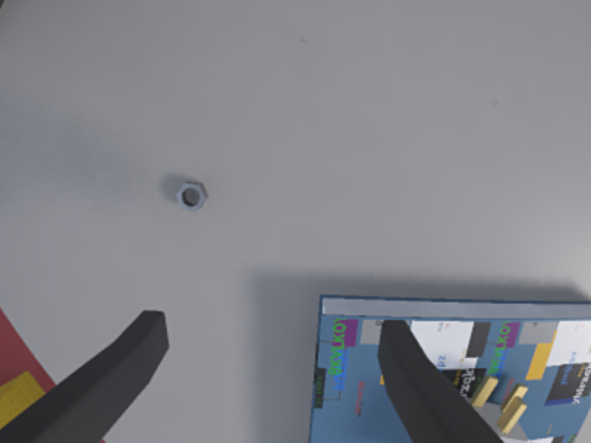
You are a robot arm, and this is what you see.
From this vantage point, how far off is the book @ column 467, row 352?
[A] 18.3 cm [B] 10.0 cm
A
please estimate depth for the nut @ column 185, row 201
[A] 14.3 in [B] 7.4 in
B
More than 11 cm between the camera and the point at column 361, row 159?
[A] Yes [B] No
A
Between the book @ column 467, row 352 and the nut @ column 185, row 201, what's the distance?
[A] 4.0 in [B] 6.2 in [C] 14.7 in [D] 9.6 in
B
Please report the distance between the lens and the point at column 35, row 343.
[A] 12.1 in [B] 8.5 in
B
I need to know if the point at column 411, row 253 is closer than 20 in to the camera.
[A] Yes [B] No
A
